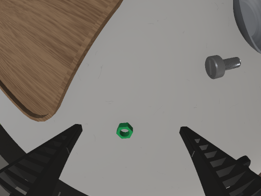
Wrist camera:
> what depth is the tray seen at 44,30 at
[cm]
9.4
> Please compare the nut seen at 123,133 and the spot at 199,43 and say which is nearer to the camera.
spot at 199,43
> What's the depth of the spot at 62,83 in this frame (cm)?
10.7
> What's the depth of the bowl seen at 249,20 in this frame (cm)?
8.0
